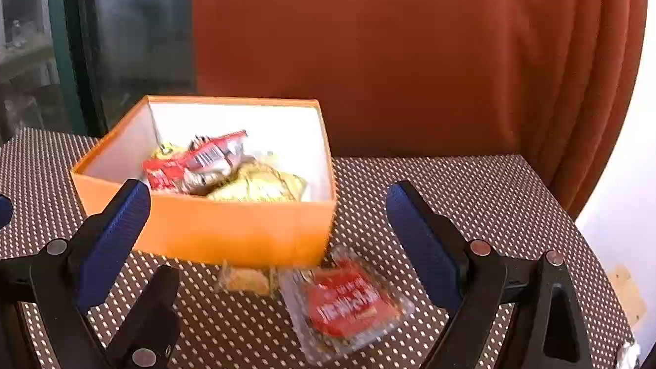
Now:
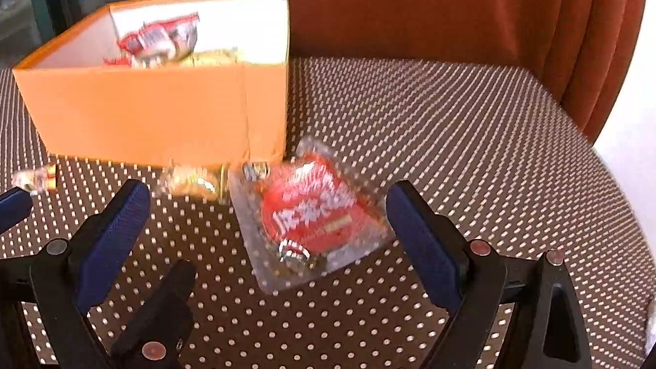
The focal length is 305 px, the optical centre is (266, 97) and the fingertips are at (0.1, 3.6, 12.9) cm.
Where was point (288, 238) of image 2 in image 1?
[328, 325]
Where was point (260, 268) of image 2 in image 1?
[307, 347]
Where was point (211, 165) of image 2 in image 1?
[261, 267]
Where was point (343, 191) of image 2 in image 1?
[371, 290]
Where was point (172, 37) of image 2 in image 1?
[226, 156]
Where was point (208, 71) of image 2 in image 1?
[269, 207]
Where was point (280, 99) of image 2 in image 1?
[327, 226]
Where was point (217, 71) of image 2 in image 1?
[277, 207]
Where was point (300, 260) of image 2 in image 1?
[337, 340]
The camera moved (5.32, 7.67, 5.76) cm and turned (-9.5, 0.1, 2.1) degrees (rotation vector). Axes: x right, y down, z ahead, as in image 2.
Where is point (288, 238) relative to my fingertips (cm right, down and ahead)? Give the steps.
In image 1: (328, 325)
Lens distortion: too large to triangulate
Depth by eye ≈ 21.7 cm
Right of the camera ≈ 1.7 cm
Down from the camera ≈ 10.9 cm
Offset = (right, down, depth) - fingertips = (1.7, 10.9, 21.7) - (0.1, 3.6, 12.9) = (1.6, 7.3, 8.8) cm
Between the fingers? no
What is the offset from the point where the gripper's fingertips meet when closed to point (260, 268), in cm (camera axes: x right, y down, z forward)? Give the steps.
In image 1: (307, 347)
Lens distortion: too large to triangulate
Depth by eye ≈ 20.6 cm
Right of the camera ≈ -0.4 cm
Down from the camera ≈ 13.1 cm
Offset = (right, down, depth) - fingertips = (-0.4, 13.1, 20.6) - (0.1, 3.6, 12.9) = (-0.5, 9.5, 7.7) cm
Between the fingers? no
